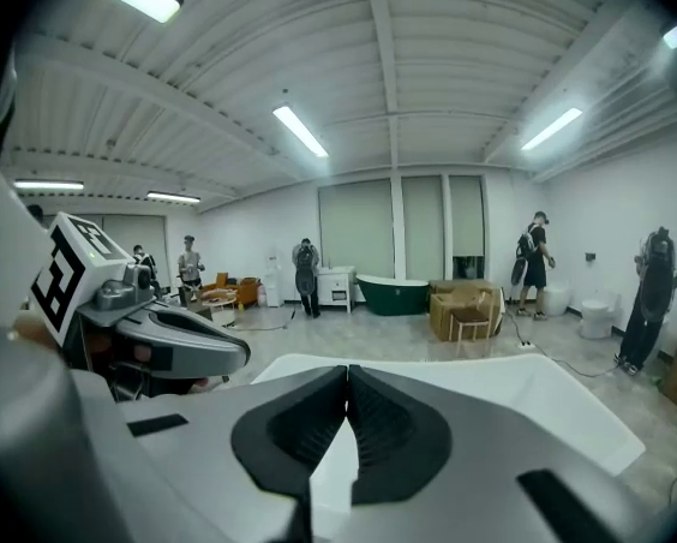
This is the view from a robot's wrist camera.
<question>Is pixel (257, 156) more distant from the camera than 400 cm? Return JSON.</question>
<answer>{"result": false}</answer>
